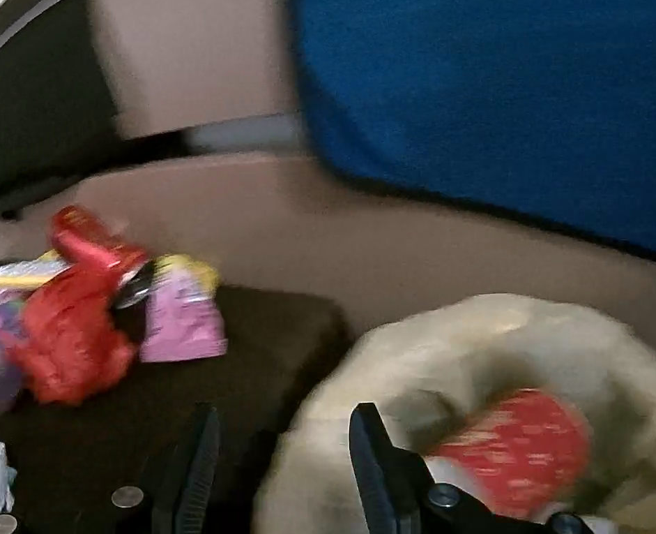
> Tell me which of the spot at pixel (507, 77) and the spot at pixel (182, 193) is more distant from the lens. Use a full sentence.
Seen from the camera, of the spot at pixel (507, 77) and the spot at pixel (182, 193) the further one is the spot at pixel (182, 193).
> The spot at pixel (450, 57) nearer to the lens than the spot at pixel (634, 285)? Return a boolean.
True
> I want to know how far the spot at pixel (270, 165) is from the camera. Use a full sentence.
From the lens, the spot at pixel (270, 165) is about 26.7 cm away.
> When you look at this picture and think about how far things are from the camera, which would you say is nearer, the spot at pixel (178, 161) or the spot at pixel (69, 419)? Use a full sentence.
Between the spot at pixel (178, 161) and the spot at pixel (69, 419), the one that comes first in depth is the spot at pixel (69, 419).
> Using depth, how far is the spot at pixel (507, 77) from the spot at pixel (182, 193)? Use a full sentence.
The Euclidean distance from the spot at pixel (507, 77) to the spot at pixel (182, 193) measures 24.1 cm.
